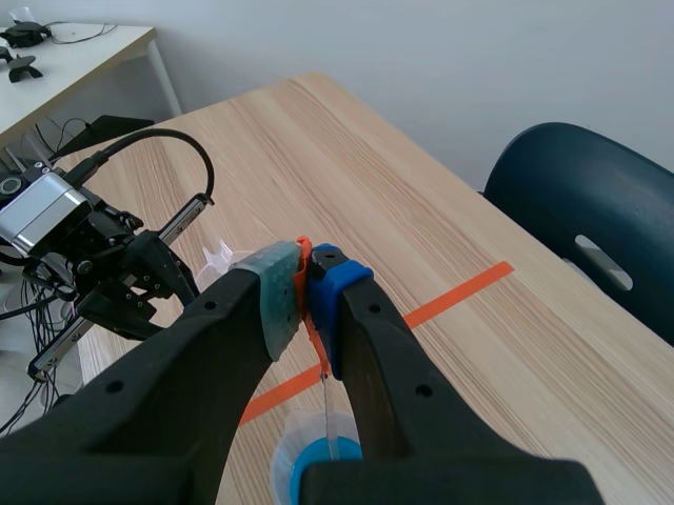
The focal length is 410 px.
Query: Check whether point x=444, y=60 lies at a greater depth than point x=433, y=403.
A. No
B. Yes
Result: B
Query: Say the depth of point x=649, y=460.
A. 396 millimetres
B. 776 millimetres
Result: A
Query: What's the range from the camera to point x=369, y=139?
A. 1651 millimetres
B. 357 millimetres
C. 768 millimetres
D. 3550 millimetres
Result: C
Query: how far is it point x=369, y=139 to point x=252, y=267
A. 701 millimetres
B. 319 millimetres
C. 1540 millimetres
Result: A
Query: I need to know which of point x=252, y=267 and point x=122, y=18 is farther from the camera.
A. point x=122, y=18
B. point x=252, y=267
Result: A
